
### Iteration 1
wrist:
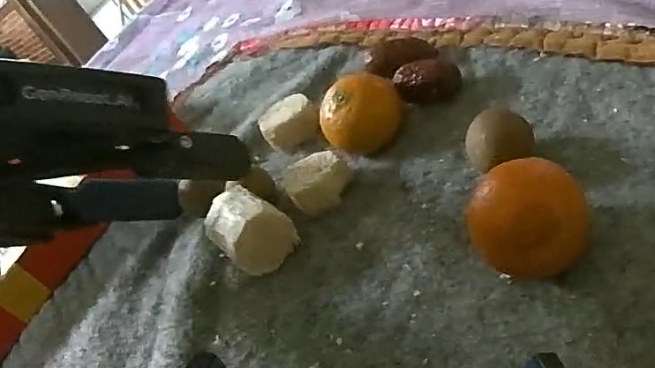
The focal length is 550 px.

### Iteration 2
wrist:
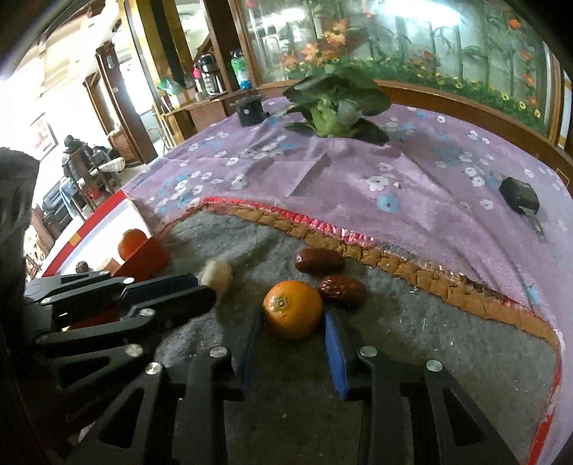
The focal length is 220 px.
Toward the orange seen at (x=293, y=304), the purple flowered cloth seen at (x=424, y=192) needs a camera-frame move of 12.0 cm left, 8.1 cm down and 5.7 cm back.
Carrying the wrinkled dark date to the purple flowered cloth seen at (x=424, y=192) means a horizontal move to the right in the frame.
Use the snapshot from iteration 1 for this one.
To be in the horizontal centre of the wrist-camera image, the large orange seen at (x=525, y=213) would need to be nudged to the left.
